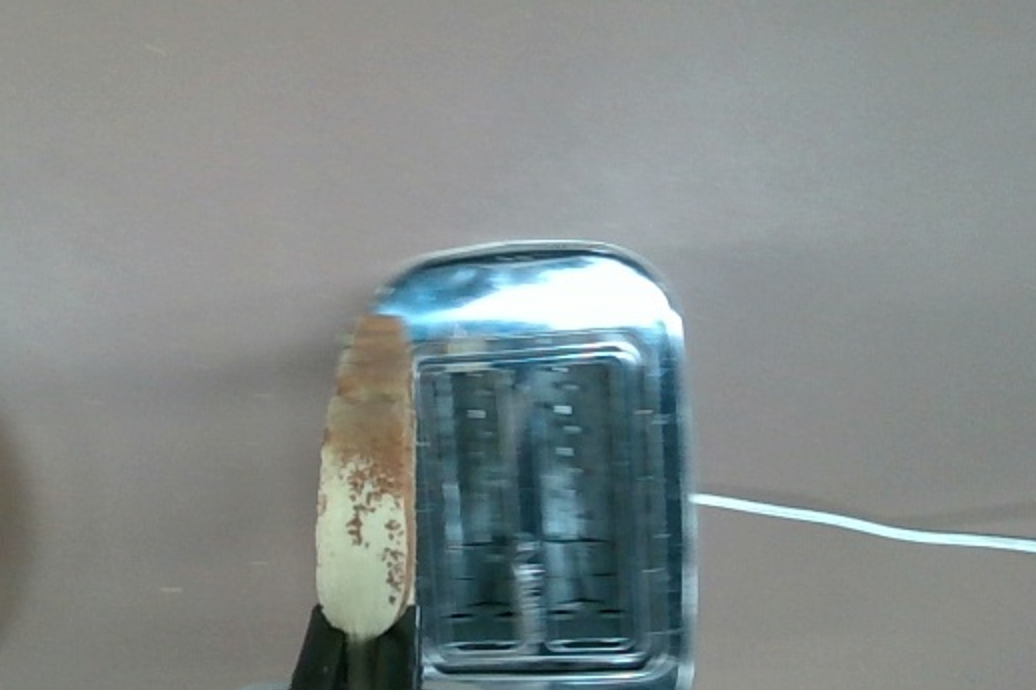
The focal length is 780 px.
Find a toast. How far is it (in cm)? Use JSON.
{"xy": [365, 503], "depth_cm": 14.9}
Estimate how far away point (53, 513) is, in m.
0.60
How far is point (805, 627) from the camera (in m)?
0.53
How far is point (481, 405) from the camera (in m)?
0.37
